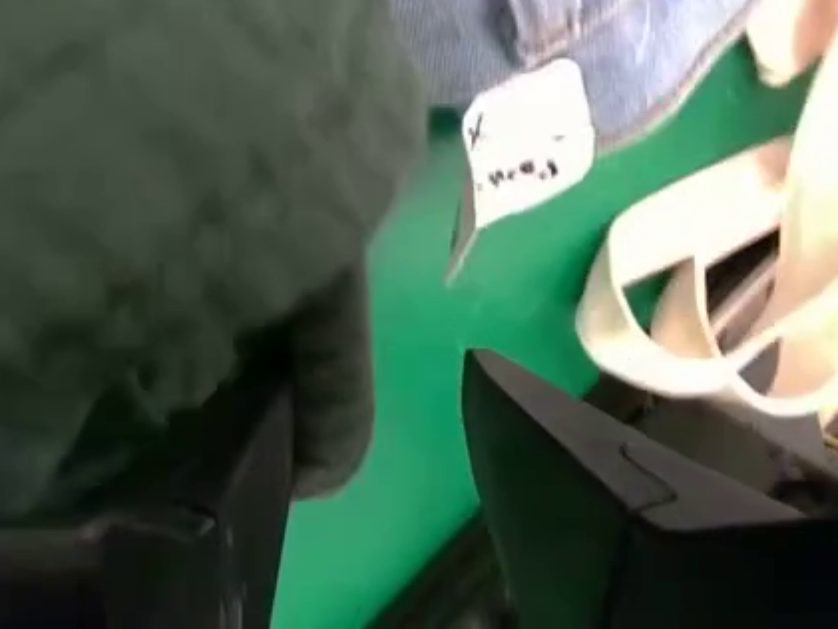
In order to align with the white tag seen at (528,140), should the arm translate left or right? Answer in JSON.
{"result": "right"}
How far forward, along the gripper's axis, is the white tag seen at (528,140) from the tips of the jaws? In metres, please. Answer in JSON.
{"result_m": 0.053}
